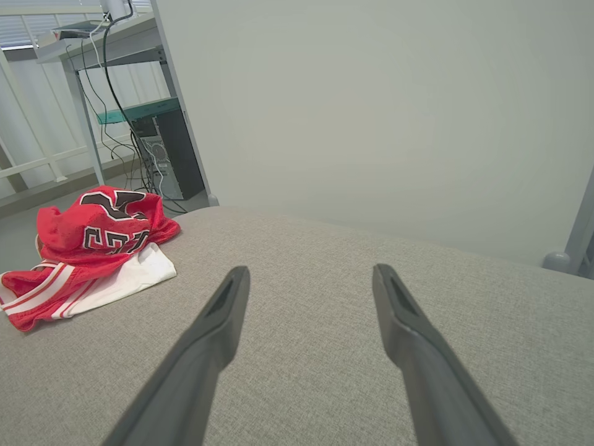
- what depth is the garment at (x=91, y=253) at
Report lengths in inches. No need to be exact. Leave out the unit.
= 16
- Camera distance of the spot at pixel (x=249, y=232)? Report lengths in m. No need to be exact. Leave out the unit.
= 0.49
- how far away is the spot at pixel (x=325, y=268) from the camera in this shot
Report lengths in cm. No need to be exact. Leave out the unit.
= 36
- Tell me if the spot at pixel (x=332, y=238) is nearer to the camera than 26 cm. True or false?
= False.
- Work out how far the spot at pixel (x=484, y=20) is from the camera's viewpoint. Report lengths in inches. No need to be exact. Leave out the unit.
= 19
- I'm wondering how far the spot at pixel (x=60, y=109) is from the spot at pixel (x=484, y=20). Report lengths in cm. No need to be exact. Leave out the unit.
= 298
